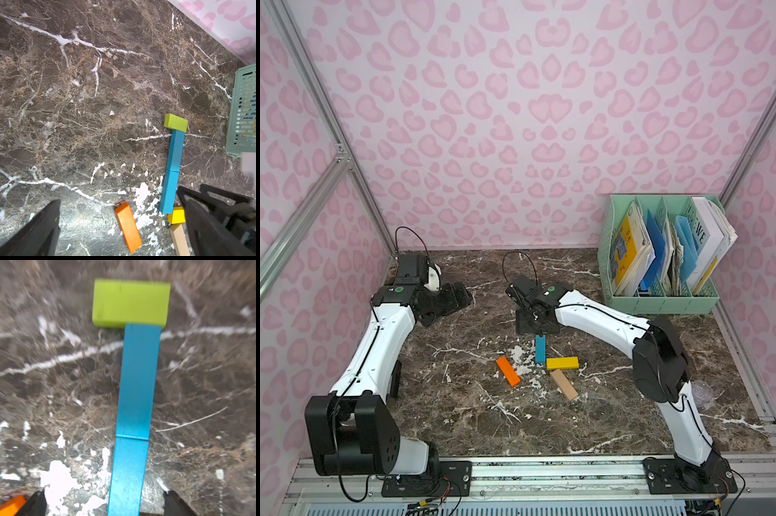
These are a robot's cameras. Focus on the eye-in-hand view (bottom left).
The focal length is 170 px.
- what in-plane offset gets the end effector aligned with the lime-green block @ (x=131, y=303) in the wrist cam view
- 2.1 centimeters right, 9.4 centimeters up
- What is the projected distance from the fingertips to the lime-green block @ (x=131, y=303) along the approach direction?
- 9.3 centimeters
